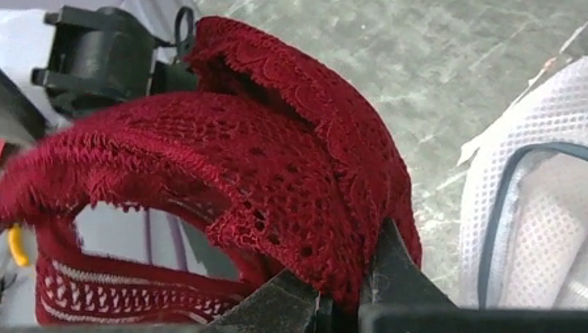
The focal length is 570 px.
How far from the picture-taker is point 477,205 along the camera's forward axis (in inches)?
11.45

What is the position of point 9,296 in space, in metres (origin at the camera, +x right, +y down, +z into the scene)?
(-0.353, 0.165, 0.784)

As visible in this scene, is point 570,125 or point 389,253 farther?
point 570,125

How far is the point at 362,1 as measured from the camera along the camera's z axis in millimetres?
450

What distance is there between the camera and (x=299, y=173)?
0.345 feet

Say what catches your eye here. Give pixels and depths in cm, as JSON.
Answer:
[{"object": "bra", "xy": [278, 159], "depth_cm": 10.6}]

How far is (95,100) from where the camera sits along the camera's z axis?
44.6cm

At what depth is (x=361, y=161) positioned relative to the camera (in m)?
0.120

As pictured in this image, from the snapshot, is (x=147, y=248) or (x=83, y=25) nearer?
(x=83, y=25)

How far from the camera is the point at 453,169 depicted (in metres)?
0.351

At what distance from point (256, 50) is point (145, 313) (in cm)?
7.2

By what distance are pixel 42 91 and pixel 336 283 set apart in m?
0.398

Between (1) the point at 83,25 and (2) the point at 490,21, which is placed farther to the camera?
(1) the point at 83,25

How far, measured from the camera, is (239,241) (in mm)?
96

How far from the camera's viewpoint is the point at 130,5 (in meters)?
0.745

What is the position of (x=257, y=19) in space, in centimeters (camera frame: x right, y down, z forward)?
(-3.2, -14.0, 54.9)

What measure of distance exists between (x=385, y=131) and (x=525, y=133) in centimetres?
16.1

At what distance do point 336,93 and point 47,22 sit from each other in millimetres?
377
